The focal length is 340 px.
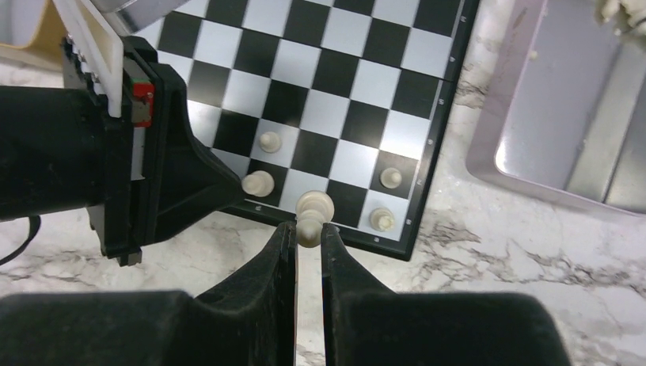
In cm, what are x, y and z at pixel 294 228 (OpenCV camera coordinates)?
(-1.1, 1.9, 14.0)

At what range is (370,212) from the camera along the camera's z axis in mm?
266

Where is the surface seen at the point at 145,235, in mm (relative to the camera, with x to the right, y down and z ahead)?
(-93, 27, 178)

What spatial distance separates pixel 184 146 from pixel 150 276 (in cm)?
17.0

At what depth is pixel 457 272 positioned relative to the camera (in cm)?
28.1

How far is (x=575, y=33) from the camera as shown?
0.273 m

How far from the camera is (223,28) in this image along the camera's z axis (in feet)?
0.877

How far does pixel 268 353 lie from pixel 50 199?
5.00 inches

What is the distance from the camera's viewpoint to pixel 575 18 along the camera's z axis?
27.3 centimetres

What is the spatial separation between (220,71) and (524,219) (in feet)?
0.887

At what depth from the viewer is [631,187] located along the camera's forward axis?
26.6cm

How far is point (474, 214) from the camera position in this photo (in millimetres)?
280

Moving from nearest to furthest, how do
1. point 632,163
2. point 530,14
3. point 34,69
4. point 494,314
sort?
point 494,314 → point 530,14 → point 632,163 → point 34,69

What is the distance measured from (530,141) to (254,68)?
22.7cm

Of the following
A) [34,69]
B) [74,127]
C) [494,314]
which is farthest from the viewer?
[34,69]

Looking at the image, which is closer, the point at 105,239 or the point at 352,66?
the point at 105,239

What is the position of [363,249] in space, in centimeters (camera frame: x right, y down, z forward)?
(3.2, 5.2, 26.8)

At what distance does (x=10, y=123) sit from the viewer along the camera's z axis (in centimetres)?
12.6

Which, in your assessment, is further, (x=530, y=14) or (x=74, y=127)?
(x=530, y=14)

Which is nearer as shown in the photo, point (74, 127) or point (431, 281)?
point (74, 127)

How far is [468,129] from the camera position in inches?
10.99

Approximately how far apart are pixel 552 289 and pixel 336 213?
190 mm

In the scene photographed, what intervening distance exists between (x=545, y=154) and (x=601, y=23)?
0.367 feet
